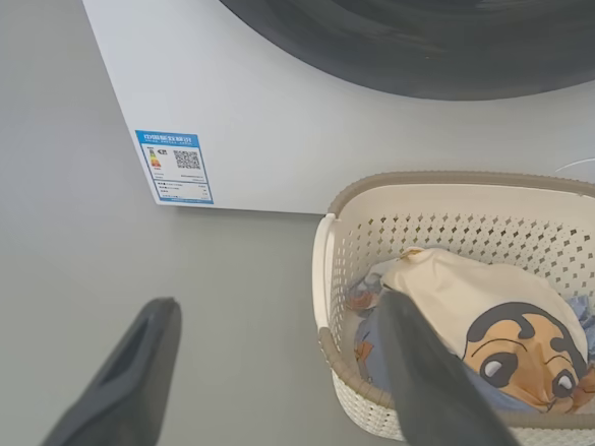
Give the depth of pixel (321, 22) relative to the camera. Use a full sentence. As far as I can tell, pixel (321, 22) is 355 mm from the camera.
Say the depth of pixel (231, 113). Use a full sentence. The camera sees pixel (231, 113) at a depth of 468 mm.
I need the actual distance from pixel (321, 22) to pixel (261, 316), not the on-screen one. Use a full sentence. From pixel (321, 22) to pixel (261, 316) it is 293 mm.
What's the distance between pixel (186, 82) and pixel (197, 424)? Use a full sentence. Taking depth into account, pixel (186, 82) and pixel (197, 424) are 307 mm apart.
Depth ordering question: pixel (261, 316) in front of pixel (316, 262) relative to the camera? No
